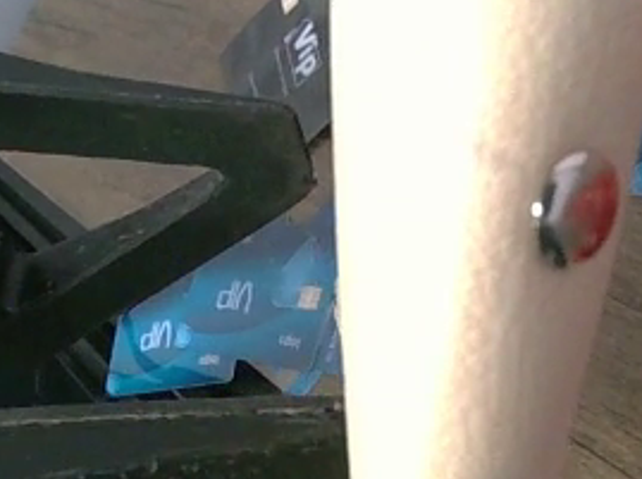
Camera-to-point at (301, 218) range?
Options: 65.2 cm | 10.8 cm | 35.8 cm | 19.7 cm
35.8 cm
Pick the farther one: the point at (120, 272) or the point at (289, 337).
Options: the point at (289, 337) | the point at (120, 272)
the point at (289, 337)
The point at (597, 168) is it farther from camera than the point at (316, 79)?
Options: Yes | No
No
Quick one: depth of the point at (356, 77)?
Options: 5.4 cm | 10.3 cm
5.4 cm
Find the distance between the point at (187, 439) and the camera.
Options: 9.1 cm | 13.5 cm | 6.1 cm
9.1 cm
